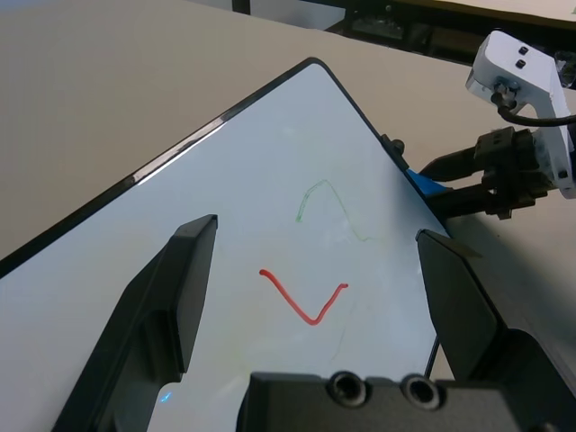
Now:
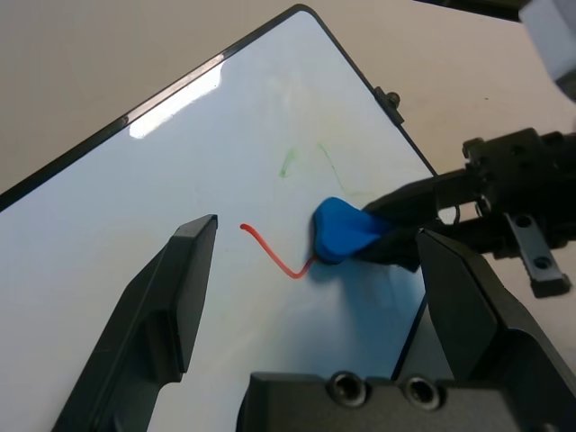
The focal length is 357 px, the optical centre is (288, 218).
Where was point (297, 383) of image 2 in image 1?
on the gripper
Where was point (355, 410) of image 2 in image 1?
on the gripper
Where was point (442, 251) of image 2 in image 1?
on the gripper
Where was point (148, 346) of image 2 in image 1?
on the gripper
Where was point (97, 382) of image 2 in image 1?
on the gripper
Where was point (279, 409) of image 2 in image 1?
on the gripper
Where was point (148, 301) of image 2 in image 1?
on the gripper
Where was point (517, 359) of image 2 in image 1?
on the gripper
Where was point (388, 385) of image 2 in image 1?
on the gripper
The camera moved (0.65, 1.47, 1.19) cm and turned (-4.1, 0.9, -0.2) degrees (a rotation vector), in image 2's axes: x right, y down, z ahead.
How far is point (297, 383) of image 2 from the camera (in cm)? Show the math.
Same point in image 1: it moves with the camera, so can't triangulate
Depth by eye ≈ 5.9 cm
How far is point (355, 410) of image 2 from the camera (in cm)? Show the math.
Same point in image 1: it moves with the camera, so can't triangulate
Depth by eye ≈ 5.6 cm
